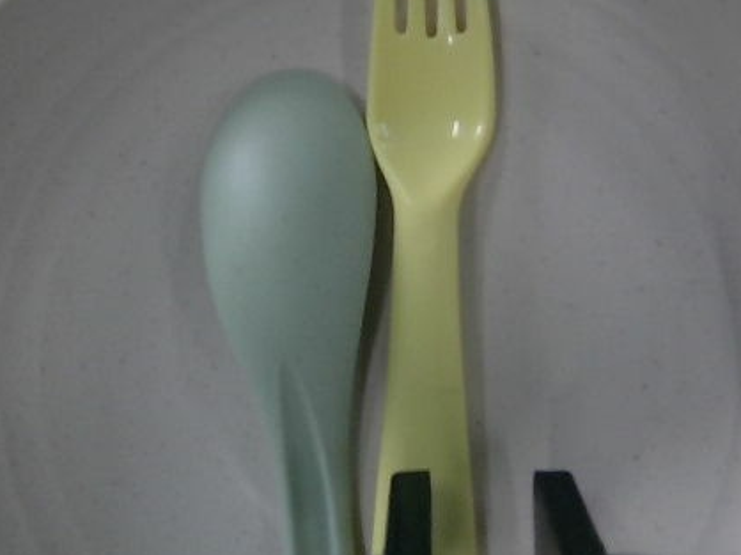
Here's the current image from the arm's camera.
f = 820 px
<question>up or down in the cam view to aim at the off-white plate @ (699,334)
Answer in JSON.</question>
<answer>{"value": "up"}</answer>
<question>What is the lateral distance, with direction, from the gripper tips to the pale-yellow fork @ (431,243)? Report lengths in cm. Answer in JSON. Positive means right.</question>
<answer>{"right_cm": -1.0}</answer>
<question>Q: lateral offset of the off-white plate @ (699,334) from the end effector's fingertips. Report lengths in cm. Answer in JSON. Positive means right.</question>
<answer>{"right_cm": 4.4}</answer>
<question>What left-right shift would put the TCP in line with the grey-green spoon @ (289,226)? Report lengths in cm. Answer in JSON. Count right as positive.</question>
<answer>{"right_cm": -3.7}</answer>
